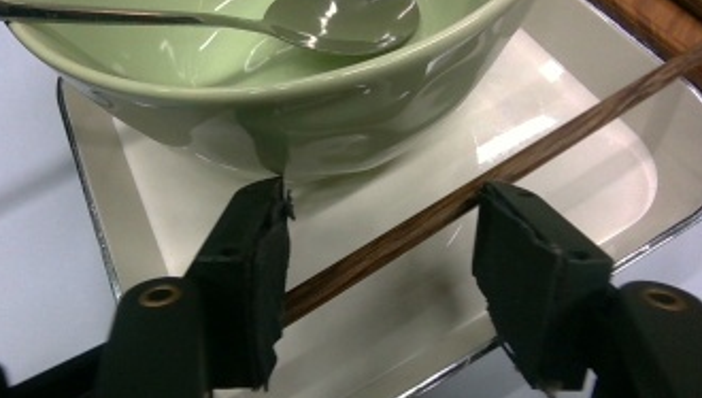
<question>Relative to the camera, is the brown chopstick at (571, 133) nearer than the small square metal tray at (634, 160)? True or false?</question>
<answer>True.</answer>
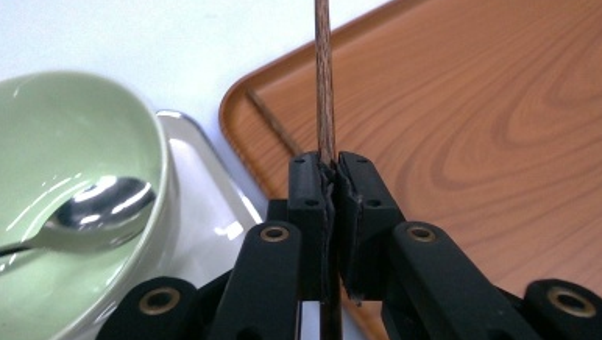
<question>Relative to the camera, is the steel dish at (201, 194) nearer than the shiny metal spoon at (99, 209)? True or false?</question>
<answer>False.</answer>
